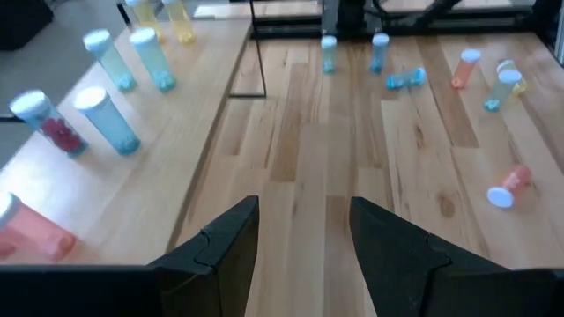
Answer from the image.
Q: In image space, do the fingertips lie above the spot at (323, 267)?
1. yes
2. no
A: 1
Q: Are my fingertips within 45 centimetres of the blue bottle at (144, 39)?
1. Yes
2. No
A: 1
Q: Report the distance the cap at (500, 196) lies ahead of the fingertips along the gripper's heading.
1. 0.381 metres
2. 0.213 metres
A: 2
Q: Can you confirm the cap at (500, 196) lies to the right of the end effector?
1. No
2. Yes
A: 2
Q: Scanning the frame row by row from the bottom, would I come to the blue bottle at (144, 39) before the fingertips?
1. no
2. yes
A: 1
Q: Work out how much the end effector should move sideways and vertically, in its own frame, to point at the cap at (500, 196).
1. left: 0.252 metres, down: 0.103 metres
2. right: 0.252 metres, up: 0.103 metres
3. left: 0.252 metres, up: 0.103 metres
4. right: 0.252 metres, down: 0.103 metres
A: 4
